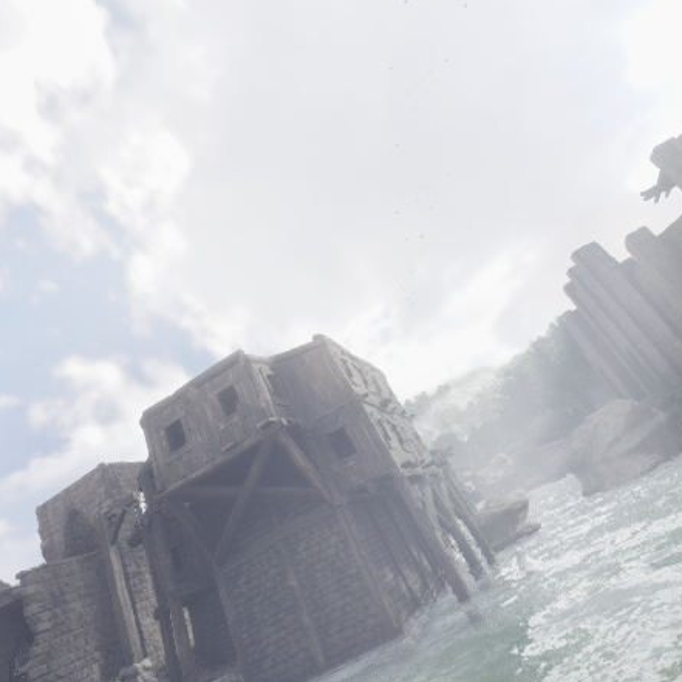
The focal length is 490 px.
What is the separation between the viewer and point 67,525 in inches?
1182

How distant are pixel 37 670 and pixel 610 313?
4475 cm

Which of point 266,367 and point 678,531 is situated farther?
point 266,367

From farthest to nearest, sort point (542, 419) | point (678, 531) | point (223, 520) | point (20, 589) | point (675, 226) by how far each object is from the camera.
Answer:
1. point (542, 419)
2. point (675, 226)
3. point (20, 589)
4. point (223, 520)
5. point (678, 531)

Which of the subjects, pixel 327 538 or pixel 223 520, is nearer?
pixel 327 538

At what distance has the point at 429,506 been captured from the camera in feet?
60.3

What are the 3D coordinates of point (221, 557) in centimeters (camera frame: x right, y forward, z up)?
(-419, 1774, -738)

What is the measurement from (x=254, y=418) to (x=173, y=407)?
3.39 m

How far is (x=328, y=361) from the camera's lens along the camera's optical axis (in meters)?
18.8

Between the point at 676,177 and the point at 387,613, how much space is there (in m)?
30.6

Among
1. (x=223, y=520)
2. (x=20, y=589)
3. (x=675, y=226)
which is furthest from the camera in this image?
(x=675, y=226)

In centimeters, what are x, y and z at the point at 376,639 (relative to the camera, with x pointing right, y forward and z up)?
(98, 1586, -883)

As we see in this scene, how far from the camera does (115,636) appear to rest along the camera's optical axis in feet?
87.5

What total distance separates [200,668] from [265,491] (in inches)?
394

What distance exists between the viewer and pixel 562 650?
1052 cm

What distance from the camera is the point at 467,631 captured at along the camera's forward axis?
49.2 feet

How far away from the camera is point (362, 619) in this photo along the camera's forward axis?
16.1 meters

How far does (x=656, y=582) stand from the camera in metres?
11.8

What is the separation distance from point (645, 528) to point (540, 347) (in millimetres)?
59262

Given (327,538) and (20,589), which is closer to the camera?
(327,538)

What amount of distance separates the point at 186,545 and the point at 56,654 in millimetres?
9123

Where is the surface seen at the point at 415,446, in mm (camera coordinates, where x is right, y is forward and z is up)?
(3179, 22619, -4533)

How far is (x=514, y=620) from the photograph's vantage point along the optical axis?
46.0 ft
